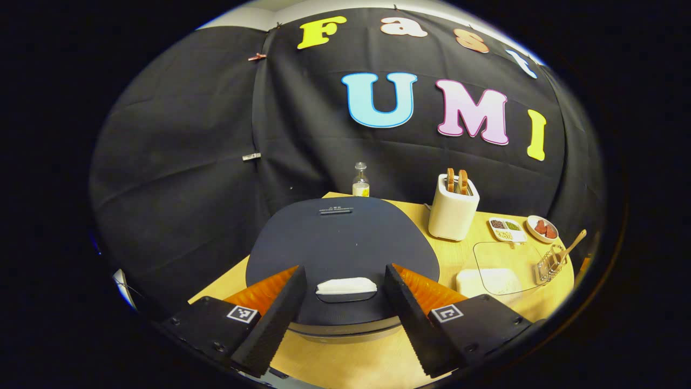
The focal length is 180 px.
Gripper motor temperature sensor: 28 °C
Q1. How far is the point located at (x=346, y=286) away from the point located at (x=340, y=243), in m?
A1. 0.064

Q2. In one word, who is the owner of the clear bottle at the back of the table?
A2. Unknown.

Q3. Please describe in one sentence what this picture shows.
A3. A fisheye view shows a gripper with two jaws facing a light wooden table that holds a large dark rounded object, a white toaster with bread and some food dishes, in front of a black curtain with colourful letters.

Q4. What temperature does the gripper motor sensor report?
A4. 28 °C.

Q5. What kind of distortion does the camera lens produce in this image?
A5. Fisheye distortion with dark edges.

